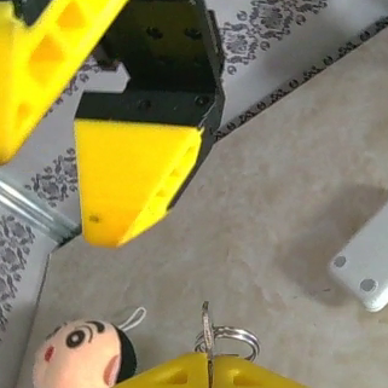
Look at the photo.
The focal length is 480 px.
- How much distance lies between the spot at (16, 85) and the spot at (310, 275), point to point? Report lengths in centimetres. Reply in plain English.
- In the real scene, the spot at (16, 85) and the spot at (310, 275) are separated by 37.9cm, point to point.
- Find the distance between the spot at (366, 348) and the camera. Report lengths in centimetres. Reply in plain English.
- From where the picture was taken, the spot at (366, 348) is about 35.9cm away.
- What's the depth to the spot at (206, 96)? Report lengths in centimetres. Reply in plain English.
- The spot at (206, 96) is at a depth of 20.4cm.
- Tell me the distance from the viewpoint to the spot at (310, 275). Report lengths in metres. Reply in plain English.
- The camera is separated from the spot at (310, 275) by 0.441m.
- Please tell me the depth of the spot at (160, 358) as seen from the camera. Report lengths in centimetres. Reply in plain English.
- The estimated depth of the spot at (160, 358) from the camera is 51.1cm.
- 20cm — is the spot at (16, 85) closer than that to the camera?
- Yes
